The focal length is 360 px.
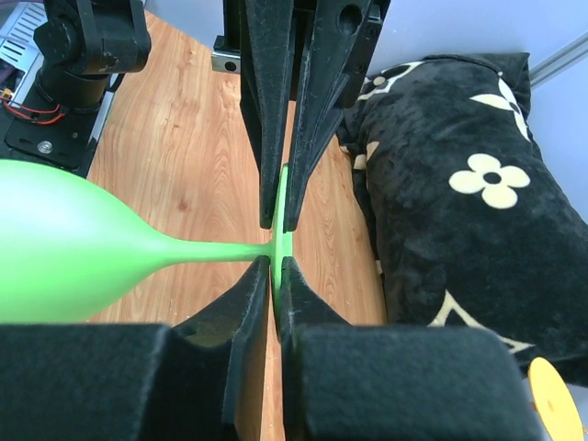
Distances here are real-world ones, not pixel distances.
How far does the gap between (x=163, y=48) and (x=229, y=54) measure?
47.1 centimetres

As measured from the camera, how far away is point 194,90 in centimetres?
57.3

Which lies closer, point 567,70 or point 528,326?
point 528,326

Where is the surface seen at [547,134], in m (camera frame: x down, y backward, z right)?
(-0.173, -0.732, 0.529)

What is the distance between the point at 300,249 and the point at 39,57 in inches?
16.77

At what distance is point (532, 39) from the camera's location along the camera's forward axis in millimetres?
709

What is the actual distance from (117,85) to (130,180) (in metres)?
0.137

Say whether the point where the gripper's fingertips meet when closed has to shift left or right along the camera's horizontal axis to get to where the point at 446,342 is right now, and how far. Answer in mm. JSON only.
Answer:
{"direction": "right", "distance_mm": 21}

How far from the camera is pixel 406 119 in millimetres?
640

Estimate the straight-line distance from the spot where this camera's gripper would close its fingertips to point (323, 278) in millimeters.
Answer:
435

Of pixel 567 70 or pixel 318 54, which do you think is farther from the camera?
pixel 567 70

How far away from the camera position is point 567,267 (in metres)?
0.483

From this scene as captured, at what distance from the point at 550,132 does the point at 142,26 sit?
77.7 cm

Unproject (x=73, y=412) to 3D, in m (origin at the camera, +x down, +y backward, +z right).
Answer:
(0.016, -0.029, -0.018)

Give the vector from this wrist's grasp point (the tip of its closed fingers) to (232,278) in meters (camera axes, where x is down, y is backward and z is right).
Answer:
(0.060, -0.317, -0.070)

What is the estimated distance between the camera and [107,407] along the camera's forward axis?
3.0cm

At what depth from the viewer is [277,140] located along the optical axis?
0.136 meters

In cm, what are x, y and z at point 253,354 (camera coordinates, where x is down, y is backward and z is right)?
(2.6, -6.8, -0.7)

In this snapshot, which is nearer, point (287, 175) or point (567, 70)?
point (287, 175)

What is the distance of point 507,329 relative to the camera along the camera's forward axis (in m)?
0.486

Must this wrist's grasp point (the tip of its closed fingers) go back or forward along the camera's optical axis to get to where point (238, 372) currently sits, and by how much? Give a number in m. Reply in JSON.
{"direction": "back", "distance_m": 0.098}

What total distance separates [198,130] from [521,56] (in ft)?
2.184

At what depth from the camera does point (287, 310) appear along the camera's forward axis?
89 mm

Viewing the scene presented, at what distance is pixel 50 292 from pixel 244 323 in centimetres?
10.1

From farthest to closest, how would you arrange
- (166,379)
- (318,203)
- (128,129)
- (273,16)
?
1. (318,203)
2. (128,129)
3. (273,16)
4. (166,379)

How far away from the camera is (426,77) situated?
0.674 m

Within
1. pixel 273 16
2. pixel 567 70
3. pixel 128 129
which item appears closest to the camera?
pixel 273 16
